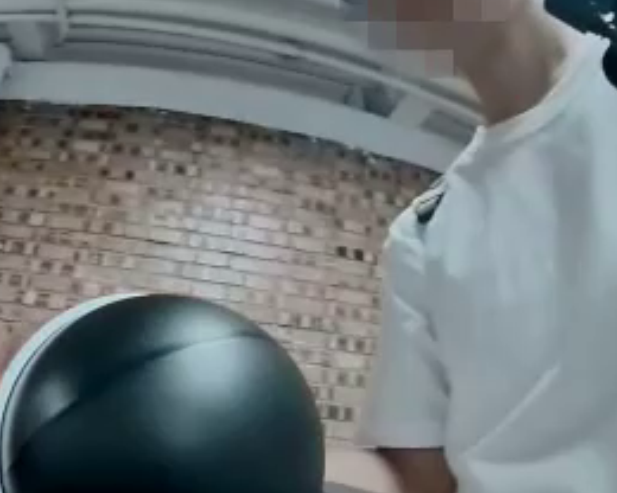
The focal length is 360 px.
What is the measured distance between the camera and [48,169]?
1119mm

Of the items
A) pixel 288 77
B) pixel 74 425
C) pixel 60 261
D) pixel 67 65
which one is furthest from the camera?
pixel 288 77

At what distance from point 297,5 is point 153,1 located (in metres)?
0.699

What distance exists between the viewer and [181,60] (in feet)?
5.872

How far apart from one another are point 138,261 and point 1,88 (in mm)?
1100

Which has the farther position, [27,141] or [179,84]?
[179,84]

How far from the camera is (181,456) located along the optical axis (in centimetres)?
6.5

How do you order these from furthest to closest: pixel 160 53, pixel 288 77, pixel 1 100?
pixel 288 77
pixel 160 53
pixel 1 100

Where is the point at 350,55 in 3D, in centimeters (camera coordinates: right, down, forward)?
(22.6, -84.7, 165.5)

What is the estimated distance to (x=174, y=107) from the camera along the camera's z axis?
1.459 metres

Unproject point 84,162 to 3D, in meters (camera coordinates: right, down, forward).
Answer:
(-0.814, -0.359, 1.190)

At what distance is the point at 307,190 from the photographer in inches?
60.25

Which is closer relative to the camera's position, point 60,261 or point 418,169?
point 60,261

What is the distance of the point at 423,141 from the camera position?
1.995 m

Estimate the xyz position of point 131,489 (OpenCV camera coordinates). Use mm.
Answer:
(-34, 52, 59)

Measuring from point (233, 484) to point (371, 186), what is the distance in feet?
5.496

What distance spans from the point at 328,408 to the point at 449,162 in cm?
143.3

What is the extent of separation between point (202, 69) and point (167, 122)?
1.875ft

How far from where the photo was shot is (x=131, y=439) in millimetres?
62

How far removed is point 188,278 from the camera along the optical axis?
46.03 inches

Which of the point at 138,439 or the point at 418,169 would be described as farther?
the point at 418,169

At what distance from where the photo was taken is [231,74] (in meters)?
1.870

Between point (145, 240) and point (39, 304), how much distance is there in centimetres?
43.3
